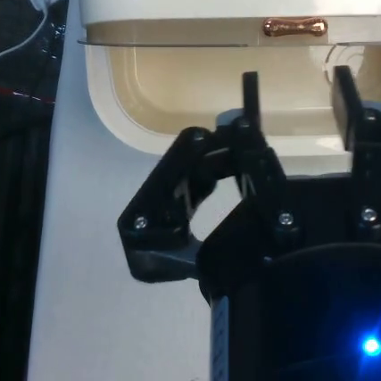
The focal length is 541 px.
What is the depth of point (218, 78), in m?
0.64
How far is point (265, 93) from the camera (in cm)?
63.7
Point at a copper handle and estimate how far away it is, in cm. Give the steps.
Location: (295, 26)
Endpoints: (262, 26), (326, 26)
Size in pixels = 326 − 262 = 64 px
Physical size ≈ 4.3 cm
Depth = focal length × physical size / size in pixels = 541 × 4.3 / 64 = 36.3 cm
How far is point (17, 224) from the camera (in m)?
1.56
